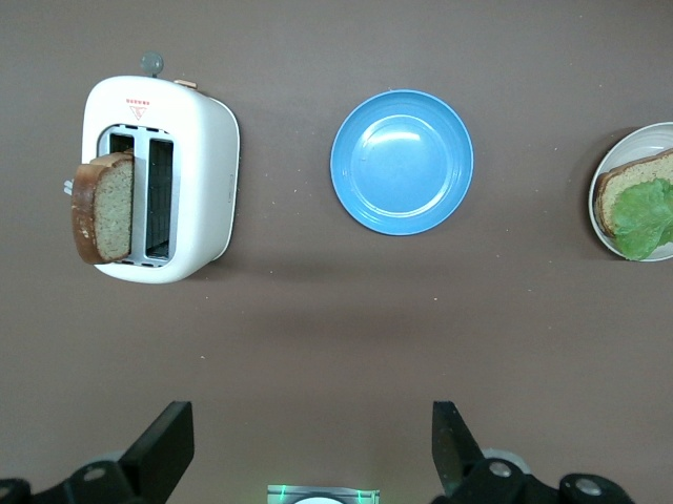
> Do you agree or disagree: the gripper isn't to the left of the toaster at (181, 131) in the wrist camera image.
A) disagree
B) agree
B
> Is the pixel column number of the toaster higher than that of the image's centre column?
A) no
B) yes
A
